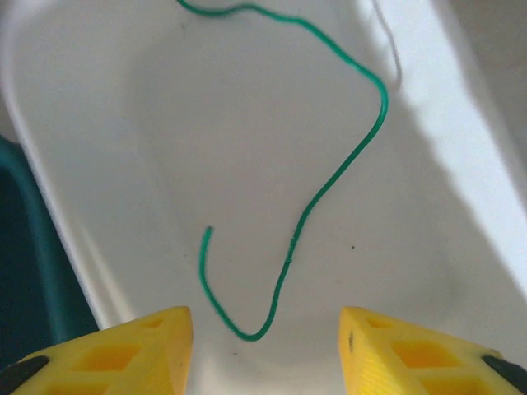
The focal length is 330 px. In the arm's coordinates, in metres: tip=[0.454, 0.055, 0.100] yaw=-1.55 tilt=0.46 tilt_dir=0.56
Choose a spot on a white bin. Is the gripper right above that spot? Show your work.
White bin: pixel (461, 164)
Where the gripper would land: (304, 256)
Error right in the image ≈ 0.066 m
Error up in the image ≈ 0.047 m
Image right, in the arm's axes = (cos(yaw), sin(yaw)) = (cos(-1.55), sin(-1.55)) = (0.021, -1.000)
Image up, in the arm's axes = (-sin(yaw), cos(yaw)) = (1.000, 0.021)
Move = error right * image right + error up * image up = 0.066 * (0.021, -1.000) + 0.047 * (1.000, 0.021) = (0.048, -0.065) m
New position = tip + move = (0.454, 0.055) + (0.048, -0.065) = (0.502, -0.010) m
Distance to move = sqrt(0.048^2 + (-0.065)^2) = 0.081 m
Lined up (within 0.02 m)? 0.081 >= 0.02, so no
